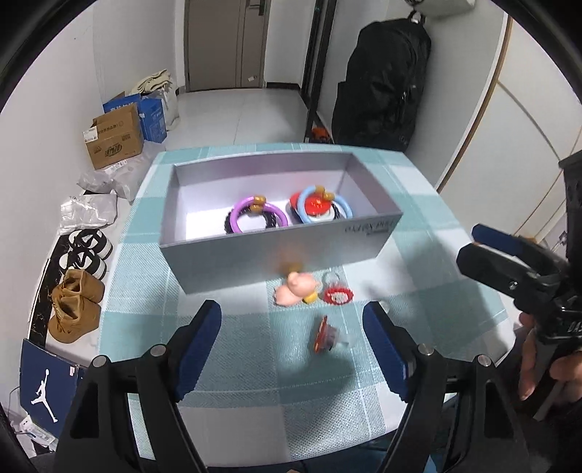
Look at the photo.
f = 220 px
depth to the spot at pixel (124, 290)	6 inches
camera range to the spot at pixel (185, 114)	55 inches
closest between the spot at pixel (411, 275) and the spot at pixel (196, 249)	The spot at pixel (196, 249)
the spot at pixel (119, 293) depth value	6 inches
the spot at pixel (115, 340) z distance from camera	5 inches
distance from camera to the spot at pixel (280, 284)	7 inches
